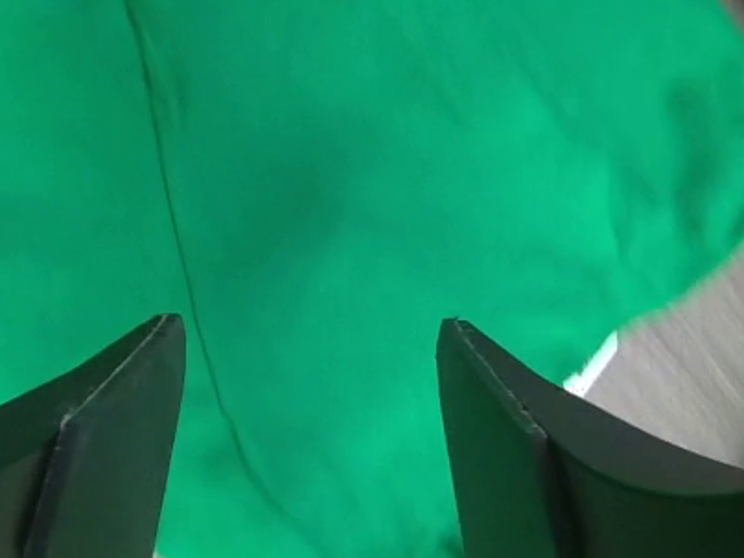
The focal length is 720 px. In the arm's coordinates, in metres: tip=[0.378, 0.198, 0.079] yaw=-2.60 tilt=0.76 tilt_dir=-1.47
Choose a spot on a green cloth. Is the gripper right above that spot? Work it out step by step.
Green cloth: at (315, 83)
Going straight down, the gripper lands at: (238, 279)
Offset right in the picture ≈ 0.021 m
Offset up in the picture ≈ 0.051 m
Picture right, in the arm's axes = (cos(yaw), sin(yaw)) = (cos(-2.60), sin(-2.60)) = (-0.857, -0.516)
Picture up, in the arm's axes = (-sin(yaw), cos(yaw)) = (0.516, -0.857)
Move = offset right * picture right + offset up * picture up = 0.021 * (-0.857, -0.516) + 0.051 * (0.516, -0.857) = (0.008, -0.055) m
Goal = tip + move = (0.378, 0.198) + (0.008, -0.055) = (0.386, 0.143) m
Distance to move = sqrt(0.008^2 + (-0.055)^2) = 0.056 m
Lined up (within 0.02 m)? 0.056 >= 0.02, so no
